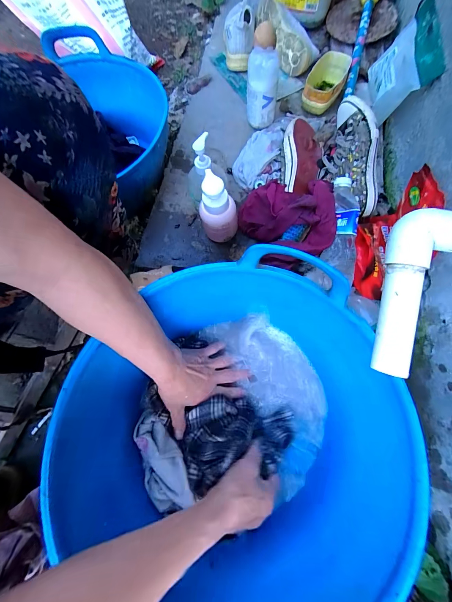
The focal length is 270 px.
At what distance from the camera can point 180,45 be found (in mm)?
770

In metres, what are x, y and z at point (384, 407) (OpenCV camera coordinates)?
(0.199, 0.130, 0.339)

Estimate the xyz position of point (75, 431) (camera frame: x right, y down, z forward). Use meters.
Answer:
(-0.175, 0.149, 0.344)

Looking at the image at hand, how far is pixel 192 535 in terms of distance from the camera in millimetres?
291

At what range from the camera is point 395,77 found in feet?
1.600

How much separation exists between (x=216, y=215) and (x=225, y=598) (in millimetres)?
496

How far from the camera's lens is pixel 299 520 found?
398 mm

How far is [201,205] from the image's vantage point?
445mm

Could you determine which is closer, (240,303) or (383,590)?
(383,590)

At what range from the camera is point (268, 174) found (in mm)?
547

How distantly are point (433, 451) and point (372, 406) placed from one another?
0.107 meters

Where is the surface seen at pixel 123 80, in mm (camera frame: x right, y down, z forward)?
(-243, -527, 589)

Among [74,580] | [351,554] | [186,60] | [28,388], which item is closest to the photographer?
[74,580]

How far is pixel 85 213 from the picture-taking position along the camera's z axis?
10.99 inches

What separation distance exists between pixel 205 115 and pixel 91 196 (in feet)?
1.850

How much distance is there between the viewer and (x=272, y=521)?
411 mm

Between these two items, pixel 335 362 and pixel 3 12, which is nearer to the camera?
pixel 335 362

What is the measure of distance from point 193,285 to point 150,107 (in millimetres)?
528

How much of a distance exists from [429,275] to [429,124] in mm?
304

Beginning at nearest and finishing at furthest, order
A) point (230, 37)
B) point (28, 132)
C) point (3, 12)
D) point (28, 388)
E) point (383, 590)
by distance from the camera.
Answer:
point (28, 132) < point (383, 590) < point (28, 388) < point (230, 37) < point (3, 12)

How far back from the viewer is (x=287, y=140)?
1.742ft

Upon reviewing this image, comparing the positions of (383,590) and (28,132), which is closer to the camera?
(28,132)

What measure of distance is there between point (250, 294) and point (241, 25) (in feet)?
2.288
